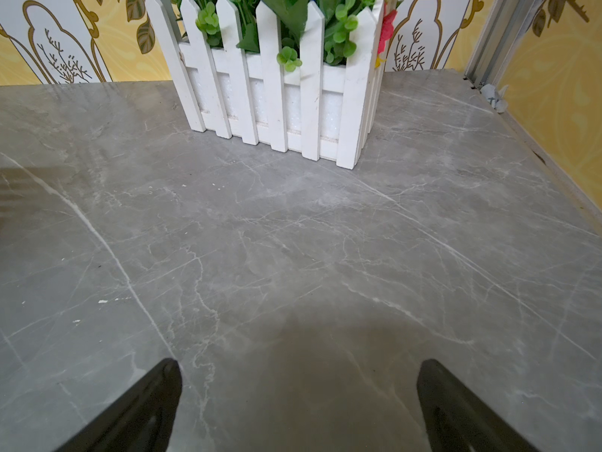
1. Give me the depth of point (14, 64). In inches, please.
15.9 inches
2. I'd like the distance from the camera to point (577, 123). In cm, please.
29.8 centimetres
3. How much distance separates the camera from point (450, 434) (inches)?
3.1 inches
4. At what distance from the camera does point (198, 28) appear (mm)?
218 millimetres
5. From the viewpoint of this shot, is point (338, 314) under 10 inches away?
yep
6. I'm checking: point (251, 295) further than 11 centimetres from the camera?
yep
